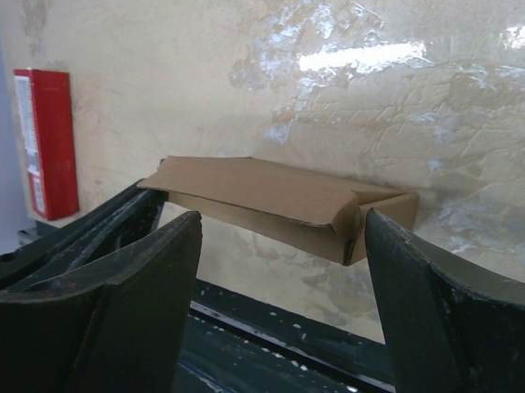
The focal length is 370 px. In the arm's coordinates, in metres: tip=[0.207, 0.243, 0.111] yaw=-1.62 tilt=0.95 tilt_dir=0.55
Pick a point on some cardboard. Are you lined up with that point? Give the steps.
Cardboard: pixel (311, 211)
Spot straight below the gripper: (297, 214)
Offset right in the image: about 0.005 m
Offset up in the image: about 0.001 m
Image right, in the arm's axes = (cos(yaw), sin(yaw)) = (cos(-1.62), sin(-1.62)) = (-0.049, -0.999)
Image up, in the arm's axes = (-sin(yaw), cos(yaw)) = (0.999, -0.049)
Move = offset right * image right + offset up * image up = 0.005 * (-0.049, -0.999) + 0.001 * (0.999, -0.049) = (0.001, -0.005) m
Goal = tip + move = (0.207, 0.243) + (0.001, -0.005) = (0.208, 0.238) m
Length of the move = sqrt(0.001^2 + (-0.005)^2) = 0.005 m
Lined up (within 0.02 m)? 0.005 < 0.02, so yes
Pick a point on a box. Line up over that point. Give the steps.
Box: pixel (42, 90)
Spot straight below the gripper: (297, 214)
Offset right in the image: about -0.404 m
Offset up in the image: about 0.079 m
Image right, in the arm's axes = (cos(yaw), sin(yaw)) = (cos(-1.62), sin(-1.62)) = (-0.049, -0.999)
Image up, in the arm's axes = (-sin(yaw), cos(yaw)) = (0.999, -0.049)
Move = offset right * image right + offset up * image up = -0.404 * (-0.049, -0.999) + 0.079 * (0.999, -0.049) = (0.099, 0.400) m
Goal = tip + move = (0.207, 0.243) + (0.099, 0.400) = (0.306, 0.643) m
Length of the move = sqrt(0.099^2 + 0.400^2) = 0.412 m
Lined up before the move (within 0.02 m)? 0.412 >= 0.02, so no
